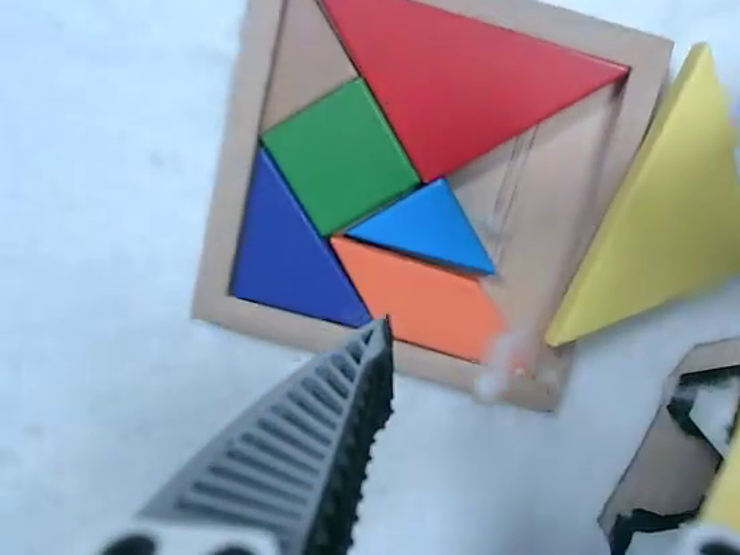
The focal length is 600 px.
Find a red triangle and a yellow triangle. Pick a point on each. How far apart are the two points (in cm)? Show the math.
Red triangle: pixel (449, 65), depth ≈ 17.4 cm
Yellow triangle: pixel (664, 220), depth ≈ 17.6 cm
Difference in the image plane ≈ 7.7 cm
Depth difference = 17.6 - 17.4 = 0.2 cm
Straight-line distance = sqrt(difference in the image plane^2 + depth difference^2) = sqrt(7.7^2 + 0.2^2) = 7.7 cm
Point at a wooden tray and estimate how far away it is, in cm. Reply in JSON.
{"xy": [229, 168], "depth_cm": 18.2}
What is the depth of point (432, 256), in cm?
18.5
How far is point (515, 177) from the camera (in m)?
0.18
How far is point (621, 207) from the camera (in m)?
0.17
